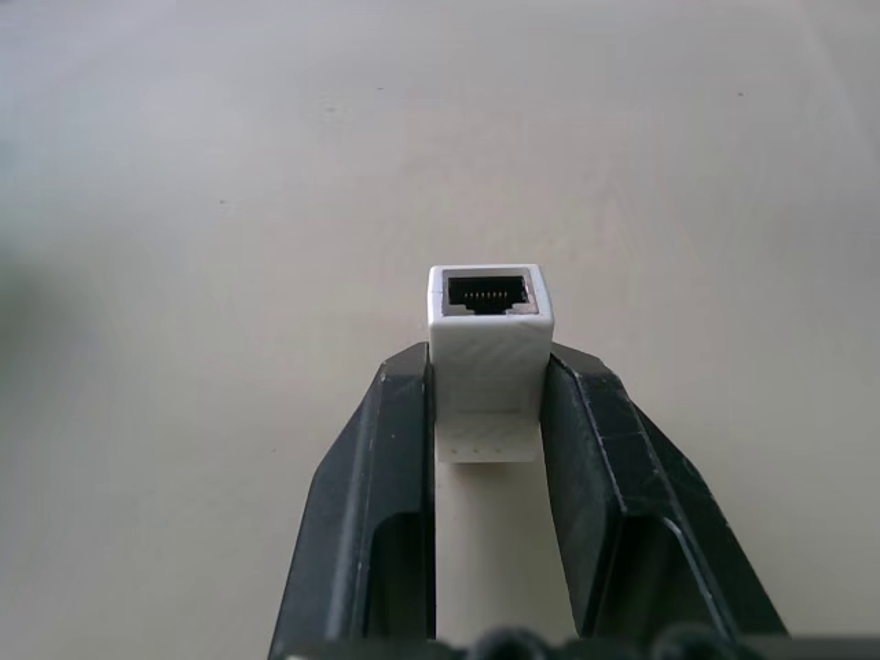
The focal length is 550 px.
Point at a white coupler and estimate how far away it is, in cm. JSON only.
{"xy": [486, 323], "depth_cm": 8.4}
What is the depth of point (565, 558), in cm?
7.5
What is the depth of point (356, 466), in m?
0.065
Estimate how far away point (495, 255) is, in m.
0.150
